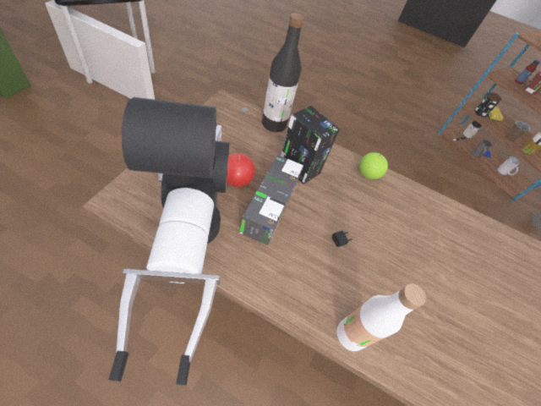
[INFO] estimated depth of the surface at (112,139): 165.1 centimetres
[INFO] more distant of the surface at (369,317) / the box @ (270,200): The box @ (270,200)
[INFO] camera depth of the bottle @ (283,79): 76.0 centimetres
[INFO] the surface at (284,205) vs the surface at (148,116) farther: The surface at (284,205)
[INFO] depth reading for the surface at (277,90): 78.8 centimetres
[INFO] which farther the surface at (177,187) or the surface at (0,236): The surface at (0,236)
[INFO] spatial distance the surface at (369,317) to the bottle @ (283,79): 57.1 centimetres
